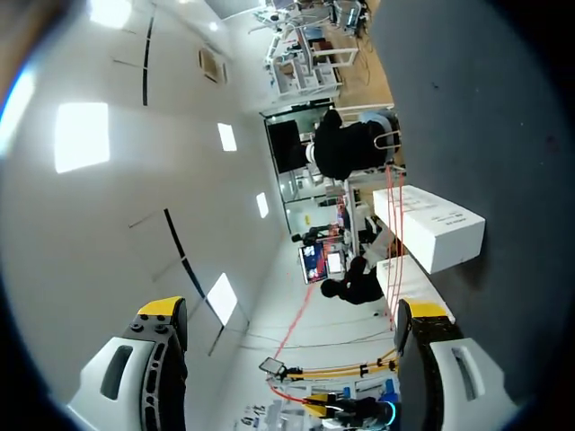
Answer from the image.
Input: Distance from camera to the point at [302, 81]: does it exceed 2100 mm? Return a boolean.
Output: true
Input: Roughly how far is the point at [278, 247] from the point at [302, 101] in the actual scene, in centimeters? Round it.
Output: about 429 cm
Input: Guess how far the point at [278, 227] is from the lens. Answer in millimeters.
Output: about 6040 mm
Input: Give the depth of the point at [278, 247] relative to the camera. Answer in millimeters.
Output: about 5819 mm
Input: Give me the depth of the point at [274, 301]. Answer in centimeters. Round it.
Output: about 355 cm
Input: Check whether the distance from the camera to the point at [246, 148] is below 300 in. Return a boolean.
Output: true
